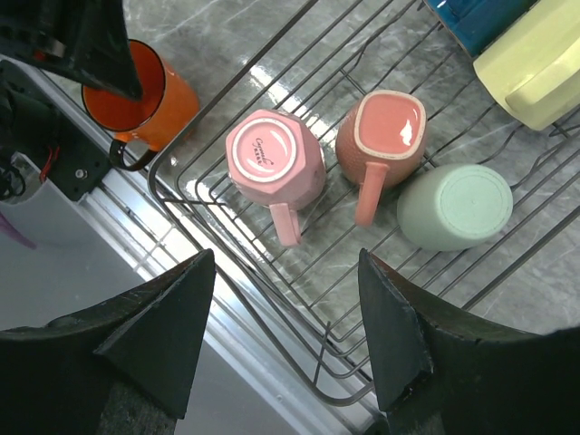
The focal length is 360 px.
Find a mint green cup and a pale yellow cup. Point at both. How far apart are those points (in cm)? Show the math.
Mint green cup: pixel (453, 206), depth ≈ 24.6 cm
Pale yellow cup: pixel (535, 63), depth ≈ 25.8 cm
Gap across the image ≈ 12.4 cm
Depth gap = 25.8 - 24.6 = 1.2 cm
Total distance = √(gap across the image² + depth gap²) = √(12.4² + 1.2²) = 12.5 cm
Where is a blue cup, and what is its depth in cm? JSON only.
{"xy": [471, 18], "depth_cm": 27.8}
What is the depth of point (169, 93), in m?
0.337
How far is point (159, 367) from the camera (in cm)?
9.2
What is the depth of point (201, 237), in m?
0.405
